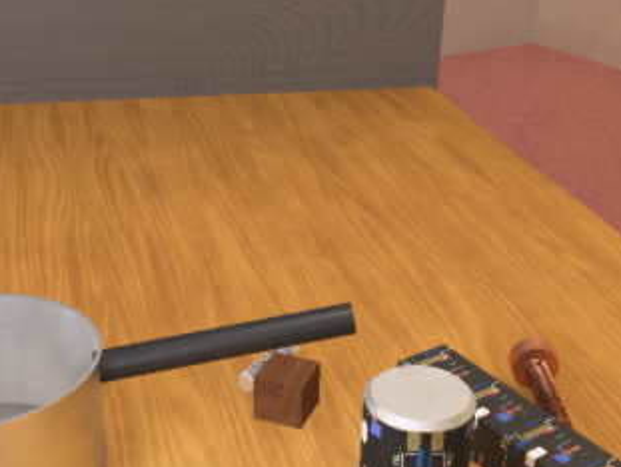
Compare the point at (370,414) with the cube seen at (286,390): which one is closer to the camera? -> point at (370,414)
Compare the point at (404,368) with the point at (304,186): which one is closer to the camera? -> point at (404,368)
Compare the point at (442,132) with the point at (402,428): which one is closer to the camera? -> point at (402,428)
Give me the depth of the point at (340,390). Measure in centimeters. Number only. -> 78.7
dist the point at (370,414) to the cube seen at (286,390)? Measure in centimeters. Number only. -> 17.7
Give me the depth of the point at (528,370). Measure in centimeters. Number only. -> 77.7
